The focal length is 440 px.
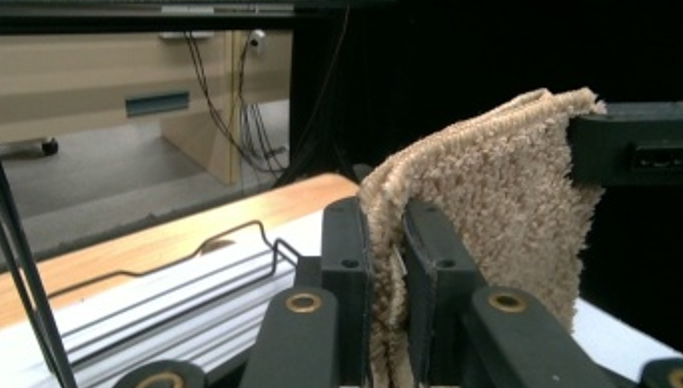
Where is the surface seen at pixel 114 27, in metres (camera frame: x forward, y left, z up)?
(0.931, 0.485, 0.357)

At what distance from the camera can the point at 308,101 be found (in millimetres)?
1490

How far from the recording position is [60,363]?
18.2cm

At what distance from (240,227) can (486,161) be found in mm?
424

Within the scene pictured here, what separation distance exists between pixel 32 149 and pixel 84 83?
766mm

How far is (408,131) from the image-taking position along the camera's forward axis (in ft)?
4.84

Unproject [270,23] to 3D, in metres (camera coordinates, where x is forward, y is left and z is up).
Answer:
(1.205, 0.195, 0.469)

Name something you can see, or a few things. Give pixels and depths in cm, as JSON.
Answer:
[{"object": "towel", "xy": [492, 201], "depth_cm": 13.3}]

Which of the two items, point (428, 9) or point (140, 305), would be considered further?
point (428, 9)

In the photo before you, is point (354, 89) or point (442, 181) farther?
point (354, 89)

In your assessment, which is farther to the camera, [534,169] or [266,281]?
[266,281]

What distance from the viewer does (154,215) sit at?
1516 millimetres

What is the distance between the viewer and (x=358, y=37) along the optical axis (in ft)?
4.50

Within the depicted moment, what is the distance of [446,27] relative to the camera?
1298 mm

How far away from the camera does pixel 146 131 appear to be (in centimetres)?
209.4

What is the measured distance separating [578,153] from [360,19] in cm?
130.3

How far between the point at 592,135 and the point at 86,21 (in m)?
1.02

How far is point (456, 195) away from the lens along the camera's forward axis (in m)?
0.13
